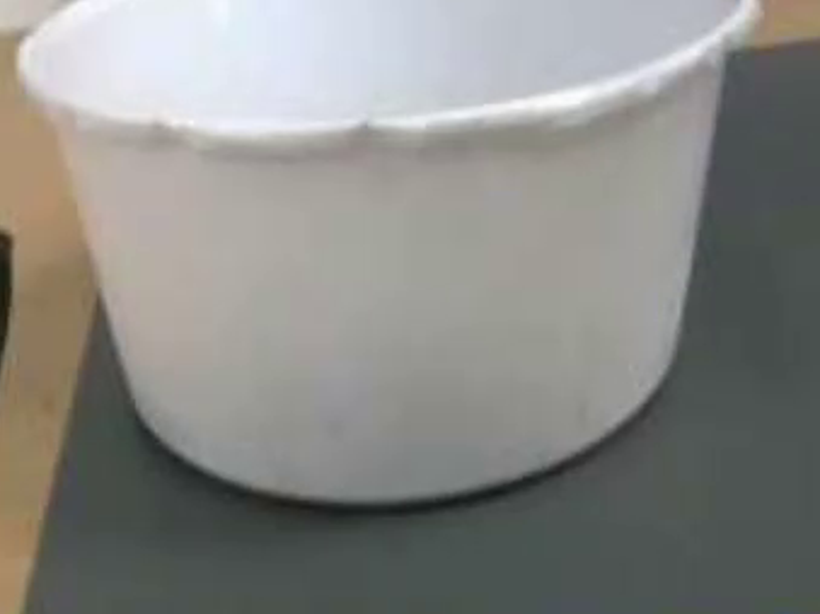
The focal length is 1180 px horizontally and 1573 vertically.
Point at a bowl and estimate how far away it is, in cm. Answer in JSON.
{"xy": [393, 189], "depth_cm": 28.1}
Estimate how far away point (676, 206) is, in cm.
32.9
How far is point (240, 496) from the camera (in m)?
0.340
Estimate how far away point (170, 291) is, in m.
0.317
